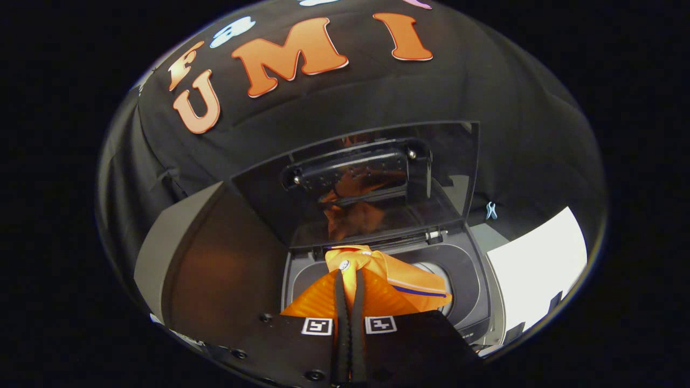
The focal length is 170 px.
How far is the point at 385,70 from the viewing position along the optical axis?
447 mm

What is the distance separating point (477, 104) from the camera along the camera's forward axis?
0.51 metres

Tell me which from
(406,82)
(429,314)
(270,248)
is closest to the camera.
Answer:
(429,314)

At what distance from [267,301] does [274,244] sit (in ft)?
0.48

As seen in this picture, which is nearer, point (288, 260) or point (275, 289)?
point (275, 289)

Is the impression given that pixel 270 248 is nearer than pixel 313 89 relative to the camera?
Yes

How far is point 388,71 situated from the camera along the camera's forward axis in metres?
0.45

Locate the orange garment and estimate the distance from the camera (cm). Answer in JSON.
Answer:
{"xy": [377, 280], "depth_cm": 11.7}

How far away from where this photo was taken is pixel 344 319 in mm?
71

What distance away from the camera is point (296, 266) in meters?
0.35

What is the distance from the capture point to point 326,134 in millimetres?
638

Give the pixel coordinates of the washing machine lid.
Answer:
(372, 183)

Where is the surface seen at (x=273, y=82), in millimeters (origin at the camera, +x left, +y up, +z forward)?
(278, 478, 439)

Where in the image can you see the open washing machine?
(463, 280)

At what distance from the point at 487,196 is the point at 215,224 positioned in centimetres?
140.0

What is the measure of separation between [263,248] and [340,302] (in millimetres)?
281

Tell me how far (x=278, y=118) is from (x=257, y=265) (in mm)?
582

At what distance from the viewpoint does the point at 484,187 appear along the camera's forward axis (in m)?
0.88

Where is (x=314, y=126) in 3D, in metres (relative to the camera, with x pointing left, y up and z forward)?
(0.136, 0.314, 0.607)

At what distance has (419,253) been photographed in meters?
0.33
